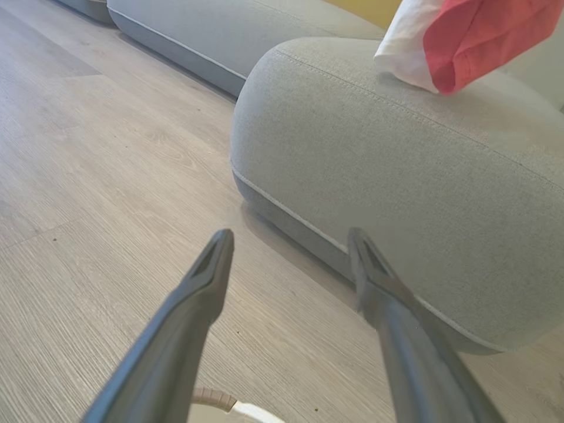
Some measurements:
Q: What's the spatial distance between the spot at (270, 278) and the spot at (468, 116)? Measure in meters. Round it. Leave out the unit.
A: 0.40
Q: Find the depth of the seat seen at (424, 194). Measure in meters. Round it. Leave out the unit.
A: 0.36
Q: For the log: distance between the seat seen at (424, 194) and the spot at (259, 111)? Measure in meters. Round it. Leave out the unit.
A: 0.28
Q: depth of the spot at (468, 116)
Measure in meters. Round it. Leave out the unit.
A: 0.33
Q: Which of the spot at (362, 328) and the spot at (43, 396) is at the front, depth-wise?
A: spot at (43, 396)
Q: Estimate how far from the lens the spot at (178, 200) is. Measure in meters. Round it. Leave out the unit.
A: 0.63
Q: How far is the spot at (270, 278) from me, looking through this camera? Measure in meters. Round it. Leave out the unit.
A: 0.53
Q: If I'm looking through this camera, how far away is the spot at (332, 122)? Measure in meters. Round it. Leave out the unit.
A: 0.40
